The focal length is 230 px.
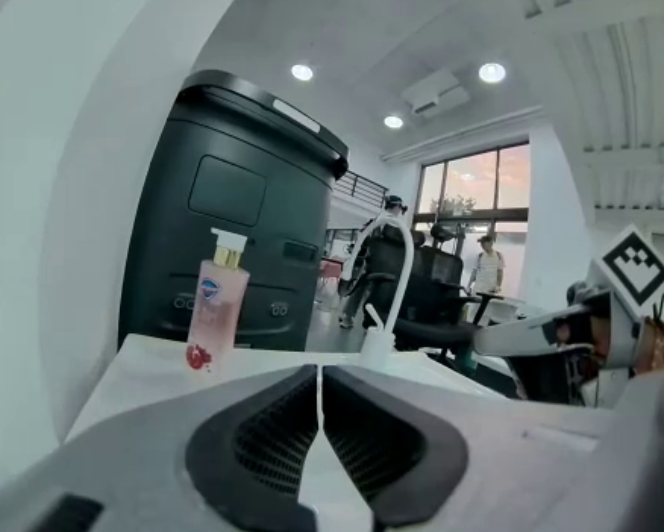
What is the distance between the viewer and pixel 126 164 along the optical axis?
8.69 inches

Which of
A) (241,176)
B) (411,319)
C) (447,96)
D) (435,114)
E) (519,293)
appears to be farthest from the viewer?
(435,114)

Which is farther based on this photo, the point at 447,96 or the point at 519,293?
the point at 447,96

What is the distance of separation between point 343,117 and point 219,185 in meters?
6.456

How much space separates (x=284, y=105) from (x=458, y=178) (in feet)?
22.513

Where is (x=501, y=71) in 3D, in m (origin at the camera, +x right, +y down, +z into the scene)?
(3.323, -3.658, 2.973)

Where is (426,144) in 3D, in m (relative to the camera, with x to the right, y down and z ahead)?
(2.802, -3.504, 5.927)

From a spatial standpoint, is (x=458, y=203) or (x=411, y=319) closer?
(x=411, y=319)

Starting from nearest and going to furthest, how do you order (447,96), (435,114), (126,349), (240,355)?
(126,349)
(240,355)
(447,96)
(435,114)

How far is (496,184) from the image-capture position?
4765mm

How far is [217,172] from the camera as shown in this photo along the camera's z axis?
42.2 centimetres

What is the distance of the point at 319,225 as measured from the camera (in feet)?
2.111

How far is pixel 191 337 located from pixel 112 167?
0.242 meters

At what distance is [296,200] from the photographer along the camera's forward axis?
1.851 feet

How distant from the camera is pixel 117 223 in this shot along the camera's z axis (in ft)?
0.807

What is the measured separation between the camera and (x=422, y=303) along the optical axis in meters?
1.620

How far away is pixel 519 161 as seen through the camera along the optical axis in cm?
421.7

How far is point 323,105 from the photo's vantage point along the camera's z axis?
5.206 m

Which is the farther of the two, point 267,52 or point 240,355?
point 267,52

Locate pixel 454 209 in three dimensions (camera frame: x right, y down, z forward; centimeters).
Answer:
(341.7, -153.3, 588.4)

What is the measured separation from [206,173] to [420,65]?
18.547ft

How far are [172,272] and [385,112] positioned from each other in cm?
691.3

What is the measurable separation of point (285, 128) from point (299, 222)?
0.241 metres
